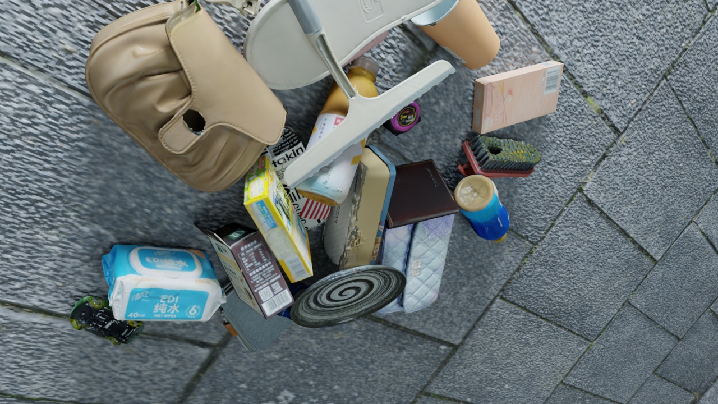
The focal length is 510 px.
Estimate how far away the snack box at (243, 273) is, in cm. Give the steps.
Opposite edges: (225, 224), (279, 313)
True span ≈ 13.1 cm
Apparent span = √((279 − 225)² + (313 − 224)²) = 104 px
Depth = focal length × true span ÷ apparent span = 510 × 13.1 ÷ 104 = 64.2 cm
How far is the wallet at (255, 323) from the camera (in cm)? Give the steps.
Opposite edges: (223, 287), (288, 327)
True span ≈ 11.3 cm
Apparent span = √((288 − 223)² + (327 − 287)²) = 76 px
Depth = focal length × true span ÷ apparent span = 510 × 11.3 ÷ 76 = 75.8 cm
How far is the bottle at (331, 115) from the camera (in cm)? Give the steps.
Opposite edges: (366, 56), (318, 202)
True span ≈ 19.3 cm
Apparent span = √((366 − 318)² + (202 − 56)²) = 154 px
Depth = focal length × true span ÷ apparent span = 510 × 19.3 ÷ 154 = 63.9 cm
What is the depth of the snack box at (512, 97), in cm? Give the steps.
Opposite edges: (473, 108), (559, 86)
True span ≈ 14.0 cm
Apparent span = √((559 − 473)² + (108 − 86)²) = 89 px
Depth = focal length × true span ÷ apparent span = 510 × 14.0 ÷ 89 = 80.2 cm
